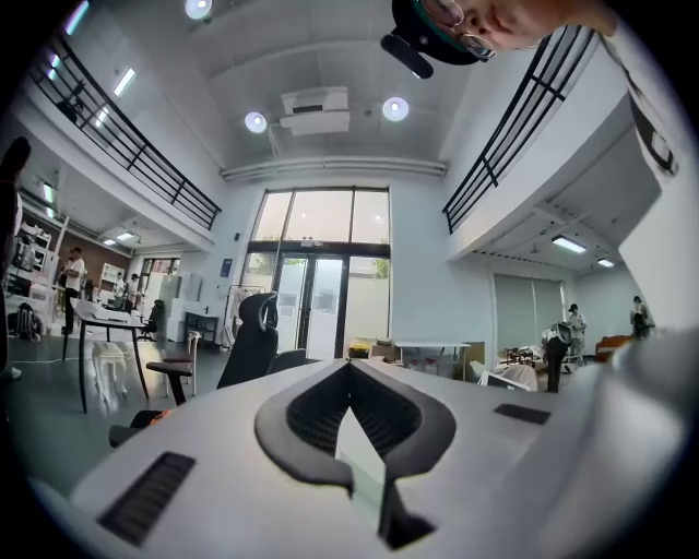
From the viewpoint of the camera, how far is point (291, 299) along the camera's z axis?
11.513 feet

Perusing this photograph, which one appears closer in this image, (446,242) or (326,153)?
(446,242)

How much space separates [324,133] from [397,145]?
2042 millimetres

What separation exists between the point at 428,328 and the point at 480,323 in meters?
1.20

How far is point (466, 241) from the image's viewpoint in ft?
8.12

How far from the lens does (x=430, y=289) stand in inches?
123.06

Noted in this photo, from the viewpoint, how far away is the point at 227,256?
11.605 feet

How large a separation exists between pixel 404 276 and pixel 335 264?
1.50m

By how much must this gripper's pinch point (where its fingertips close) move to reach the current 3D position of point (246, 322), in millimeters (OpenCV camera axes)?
(-448, 134, 529)

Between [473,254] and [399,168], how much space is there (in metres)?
2.72

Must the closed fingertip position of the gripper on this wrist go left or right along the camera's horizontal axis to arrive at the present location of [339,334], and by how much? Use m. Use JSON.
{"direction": "left", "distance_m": 0.190}

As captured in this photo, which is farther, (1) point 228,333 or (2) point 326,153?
(2) point 326,153

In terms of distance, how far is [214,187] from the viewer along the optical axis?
3.57m

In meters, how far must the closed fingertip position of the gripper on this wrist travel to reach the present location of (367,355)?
3.01

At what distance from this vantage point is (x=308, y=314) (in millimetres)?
3411

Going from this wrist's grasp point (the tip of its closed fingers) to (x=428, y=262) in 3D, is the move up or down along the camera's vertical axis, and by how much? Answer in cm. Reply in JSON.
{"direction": "up", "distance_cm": 41.0}

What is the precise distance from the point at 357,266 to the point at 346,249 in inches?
18.65

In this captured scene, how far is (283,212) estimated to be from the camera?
160.92 inches

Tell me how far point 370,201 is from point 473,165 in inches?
97.70

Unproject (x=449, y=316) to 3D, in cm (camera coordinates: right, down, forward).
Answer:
(203.1, 73.4, 297.1)

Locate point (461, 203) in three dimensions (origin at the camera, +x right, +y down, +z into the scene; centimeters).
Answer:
(237.8, -159.7, 289.2)

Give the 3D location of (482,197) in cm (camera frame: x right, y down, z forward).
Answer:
(233.2, -143.8, 223.1)

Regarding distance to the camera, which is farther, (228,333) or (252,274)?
(252,274)

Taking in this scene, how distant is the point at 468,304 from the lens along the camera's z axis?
2.99 m

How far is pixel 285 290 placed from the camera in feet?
11.70
